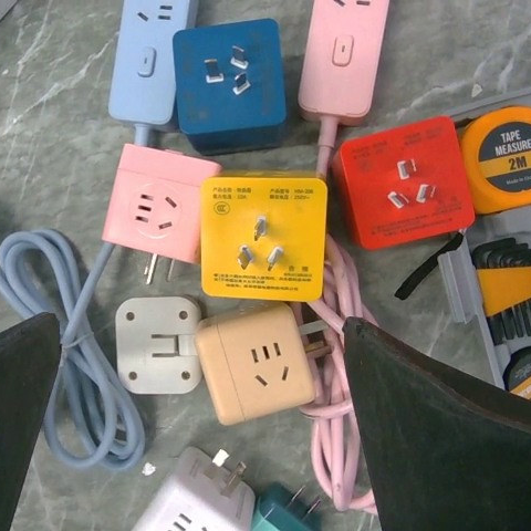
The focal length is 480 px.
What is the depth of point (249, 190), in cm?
22.5
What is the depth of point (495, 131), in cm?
27.4
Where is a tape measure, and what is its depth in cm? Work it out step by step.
Pixel: (520, 172)
Edge pixels: (505, 107), (527, 204)
Apparent span = sqrt((527 - 505)^2 + (204 - 107)^2) = 99 px
Actual span ≈ 5.7 cm
Depth = focal length * actual span / apparent span = 480 * 5.7 / 99 = 27.6 cm
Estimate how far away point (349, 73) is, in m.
0.286
